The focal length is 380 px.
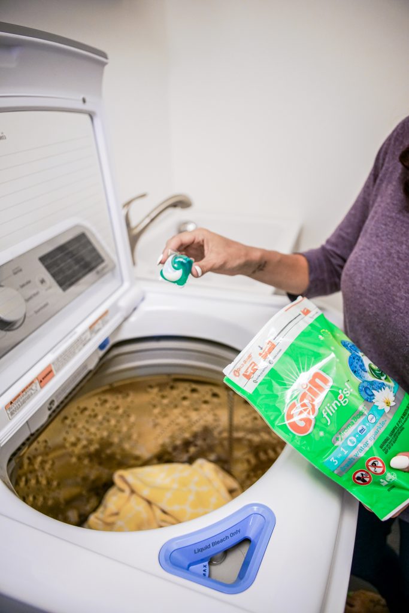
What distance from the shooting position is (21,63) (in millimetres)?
510

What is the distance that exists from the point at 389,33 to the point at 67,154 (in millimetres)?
1235

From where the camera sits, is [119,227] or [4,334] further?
[119,227]

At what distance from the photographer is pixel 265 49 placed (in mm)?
1515

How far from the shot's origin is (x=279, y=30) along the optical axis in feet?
4.79

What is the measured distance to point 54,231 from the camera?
695mm

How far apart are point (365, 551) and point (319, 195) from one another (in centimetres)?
142

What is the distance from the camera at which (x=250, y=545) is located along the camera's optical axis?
0.49m

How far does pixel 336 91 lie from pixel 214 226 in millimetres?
730

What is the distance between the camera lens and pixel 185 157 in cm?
186

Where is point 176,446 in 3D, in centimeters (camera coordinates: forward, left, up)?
(99, 7, -37)

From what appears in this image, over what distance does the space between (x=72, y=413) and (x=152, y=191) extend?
1.13 m

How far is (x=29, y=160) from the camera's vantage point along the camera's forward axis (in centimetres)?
61

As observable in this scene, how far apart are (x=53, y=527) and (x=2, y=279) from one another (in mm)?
358

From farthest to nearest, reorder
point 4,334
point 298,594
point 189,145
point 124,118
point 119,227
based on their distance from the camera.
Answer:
point 189,145 > point 124,118 > point 119,227 > point 4,334 > point 298,594

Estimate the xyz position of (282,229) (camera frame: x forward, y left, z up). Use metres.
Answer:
(1.73, -0.36, 0.35)

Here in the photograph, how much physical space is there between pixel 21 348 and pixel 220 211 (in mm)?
1462

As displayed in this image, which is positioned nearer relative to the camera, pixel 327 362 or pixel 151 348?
pixel 327 362

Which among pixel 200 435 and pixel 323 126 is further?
pixel 323 126

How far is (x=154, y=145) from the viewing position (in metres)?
1.64

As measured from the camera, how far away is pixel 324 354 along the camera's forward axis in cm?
52

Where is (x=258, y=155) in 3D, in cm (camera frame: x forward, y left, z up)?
(174, -25, 70)

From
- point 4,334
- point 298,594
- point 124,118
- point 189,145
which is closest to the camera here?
point 298,594
